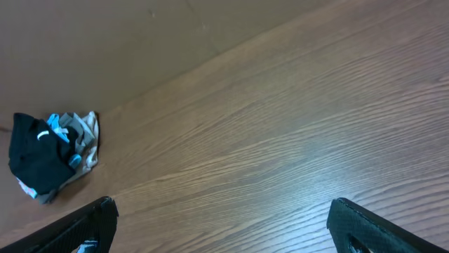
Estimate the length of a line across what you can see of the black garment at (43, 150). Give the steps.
True span: about 21.7 cm
Edges: (37, 192), (47, 124)
Span in pixels = sqrt((47 - 37)^2 + (192 - 124)^2) = 69 px
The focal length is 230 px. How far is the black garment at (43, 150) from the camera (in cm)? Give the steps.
Depth = focal length * true span / span in pixels = 230 * 21.7 / 69 = 72.3 cm
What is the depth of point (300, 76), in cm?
57.2
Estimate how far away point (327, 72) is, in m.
0.542
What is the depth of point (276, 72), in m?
0.616
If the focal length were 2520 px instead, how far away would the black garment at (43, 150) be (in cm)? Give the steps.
Depth = focal length * true span / span in pixels = 2520 * 21.7 / 69 = 792.5 cm
